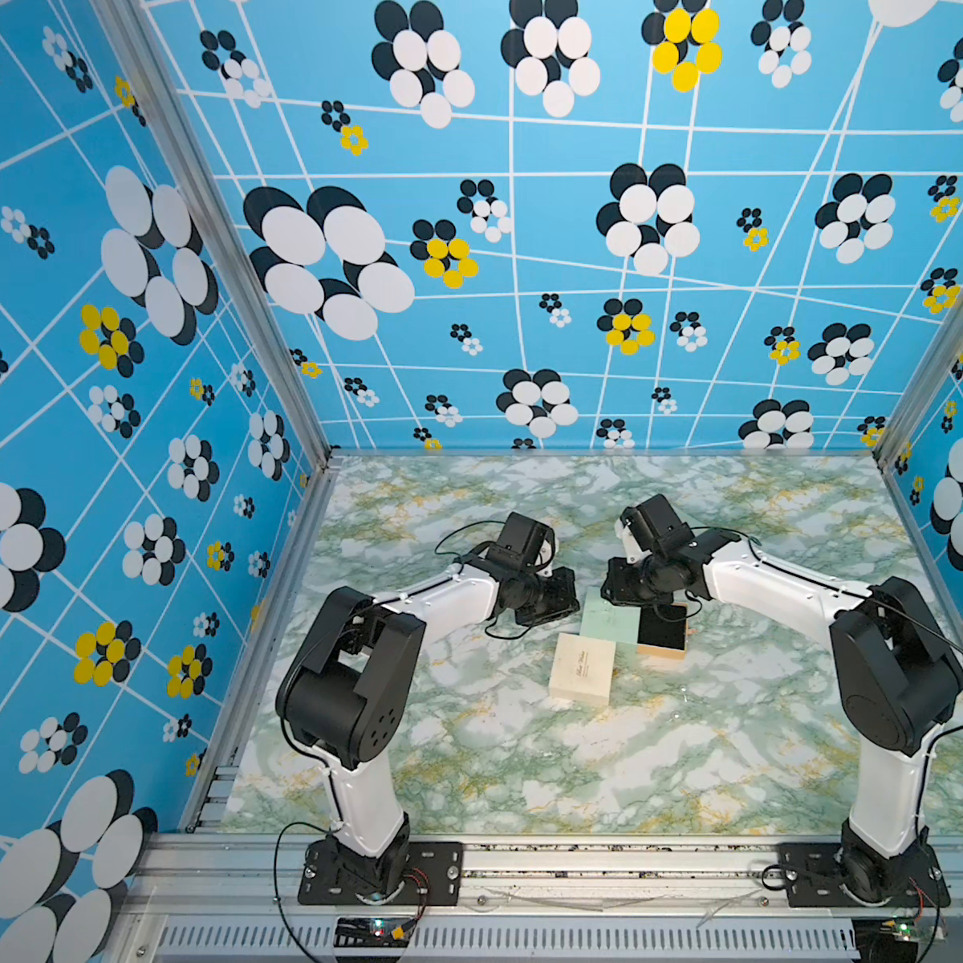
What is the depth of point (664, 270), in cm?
97.3
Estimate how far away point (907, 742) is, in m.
0.498
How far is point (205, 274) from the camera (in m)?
0.889
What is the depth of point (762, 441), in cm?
124.4
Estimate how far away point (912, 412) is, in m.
1.150
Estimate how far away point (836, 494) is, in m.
1.160
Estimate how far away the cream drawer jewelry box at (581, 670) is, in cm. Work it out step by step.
True span ≈ 10.1 cm
Edge pixels: (578, 703), (584, 636)
Apparent span = √((584 - 578)² + (703 - 636)²) = 67 px
Focal length ≈ 590 px
Depth = focal length · true span / apparent span = 590 · 10.1 / 67 = 88.9 cm
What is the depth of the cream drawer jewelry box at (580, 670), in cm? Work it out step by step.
True span ≈ 9.3 cm
Edge pixels: (550, 667), (611, 673)
Apparent span = √((611 - 550)² + (673 - 667)²) = 61 px
Depth = focal length · true span / apparent span = 590 · 9.3 / 61 = 90.0 cm
